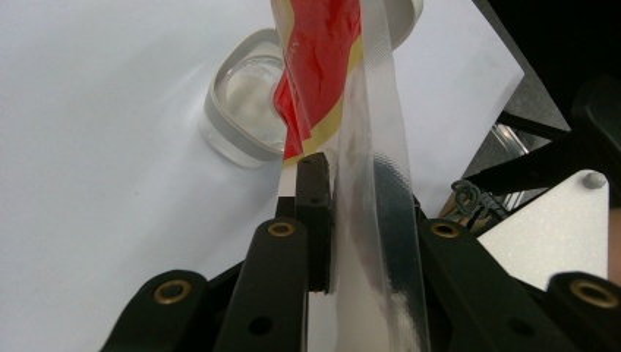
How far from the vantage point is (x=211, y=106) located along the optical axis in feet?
0.65

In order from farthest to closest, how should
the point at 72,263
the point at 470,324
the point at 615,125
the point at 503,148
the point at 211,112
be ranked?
the point at 503,148 > the point at 615,125 > the point at 72,263 > the point at 211,112 > the point at 470,324

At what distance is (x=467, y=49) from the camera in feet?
1.36

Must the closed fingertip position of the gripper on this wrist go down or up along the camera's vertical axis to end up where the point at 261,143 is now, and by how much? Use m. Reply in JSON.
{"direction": "up", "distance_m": 0.023}

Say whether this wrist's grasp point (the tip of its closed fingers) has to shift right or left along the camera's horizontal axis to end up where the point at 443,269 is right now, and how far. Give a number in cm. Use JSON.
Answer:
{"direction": "right", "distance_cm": 1.7}

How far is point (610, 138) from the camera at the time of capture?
372 millimetres

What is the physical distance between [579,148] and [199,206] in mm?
487

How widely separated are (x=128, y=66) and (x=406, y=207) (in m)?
0.28

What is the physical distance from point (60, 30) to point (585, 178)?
343 millimetres

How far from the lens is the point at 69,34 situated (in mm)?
251

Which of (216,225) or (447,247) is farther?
(216,225)

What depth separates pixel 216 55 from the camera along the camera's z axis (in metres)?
0.29

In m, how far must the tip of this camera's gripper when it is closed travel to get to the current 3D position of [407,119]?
0.29

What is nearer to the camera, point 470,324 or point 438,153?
point 470,324

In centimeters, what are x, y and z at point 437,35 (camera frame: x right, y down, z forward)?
(15.9, -17.6, 39.6)

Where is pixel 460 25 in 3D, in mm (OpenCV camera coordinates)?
(196, -196, 412)

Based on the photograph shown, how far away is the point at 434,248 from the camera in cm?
7.0

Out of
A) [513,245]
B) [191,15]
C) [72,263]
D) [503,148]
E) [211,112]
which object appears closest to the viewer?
[513,245]

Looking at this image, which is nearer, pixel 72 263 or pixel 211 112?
pixel 211 112

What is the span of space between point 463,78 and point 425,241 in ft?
1.33

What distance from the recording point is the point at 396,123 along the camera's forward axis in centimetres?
7.4

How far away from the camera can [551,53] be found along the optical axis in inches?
48.45

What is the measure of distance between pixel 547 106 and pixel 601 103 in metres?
1.53

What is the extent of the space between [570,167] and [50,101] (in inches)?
24.04

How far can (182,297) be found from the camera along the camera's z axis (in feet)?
0.20

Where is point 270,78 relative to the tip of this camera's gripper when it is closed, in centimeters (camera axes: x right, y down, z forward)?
(-4.0, -7.4, 12.4)

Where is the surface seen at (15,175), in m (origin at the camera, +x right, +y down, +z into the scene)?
(-0.217, -0.001, 0.232)
